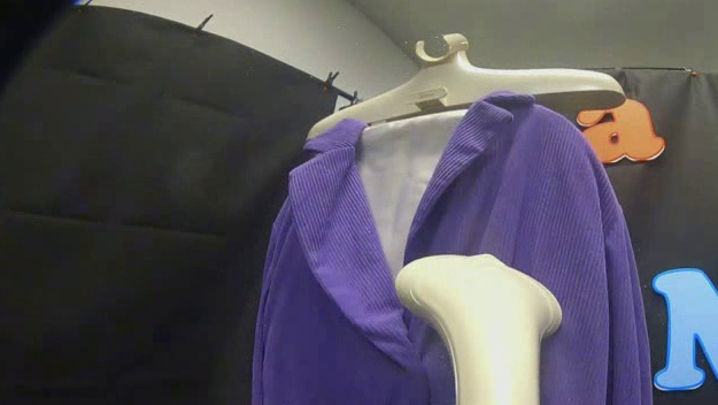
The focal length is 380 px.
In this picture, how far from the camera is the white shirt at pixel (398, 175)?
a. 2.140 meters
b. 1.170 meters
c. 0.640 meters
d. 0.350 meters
d. 0.350 meters
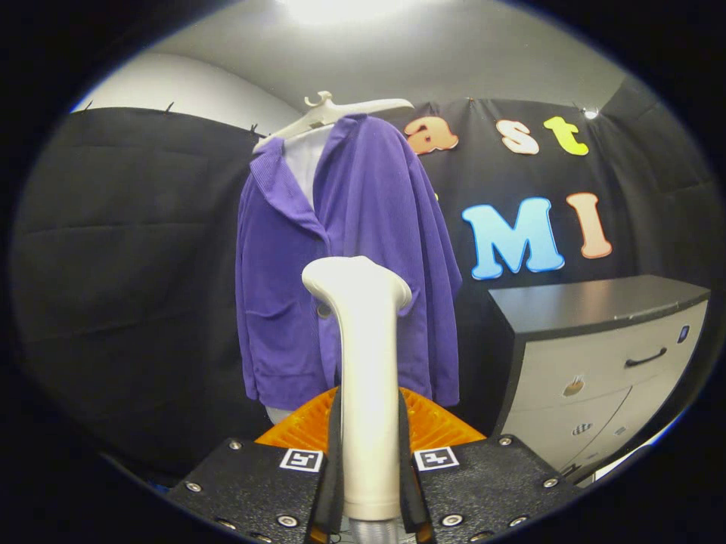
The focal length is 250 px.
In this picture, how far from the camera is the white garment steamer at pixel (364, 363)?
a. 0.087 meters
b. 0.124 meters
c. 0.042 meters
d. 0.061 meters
b. 0.124 meters
